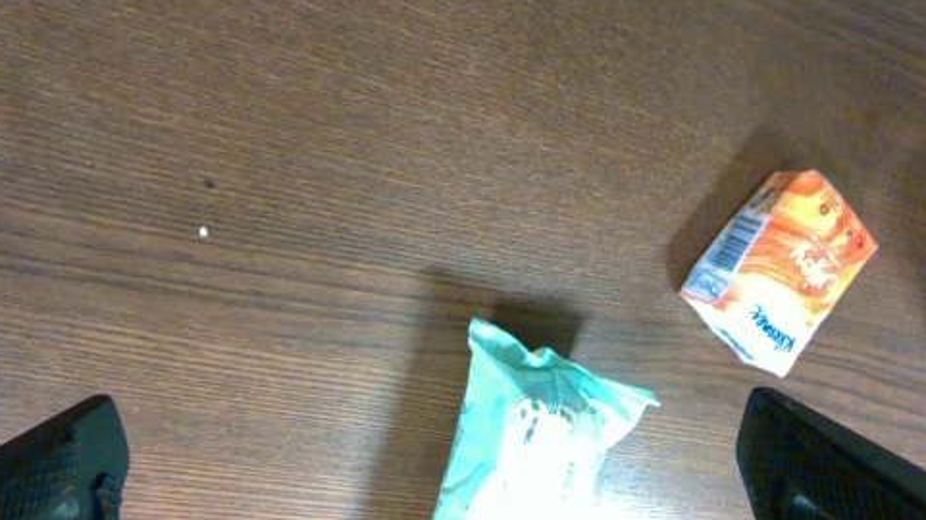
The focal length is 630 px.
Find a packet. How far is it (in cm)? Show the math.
Position in the image: (771, 276)
Edges: (725, 339), (838, 195)
Span in the image = sqrt((838 - 725)**2 + (339 - 195)**2) = 183 px
Physical span ~ 7.9 cm
Depth = focal length * physical span / span in the image = 630 * 7.9 / 183 = 27.2 cm
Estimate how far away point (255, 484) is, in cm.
23.1
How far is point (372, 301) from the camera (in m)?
0.23
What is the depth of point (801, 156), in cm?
28.5
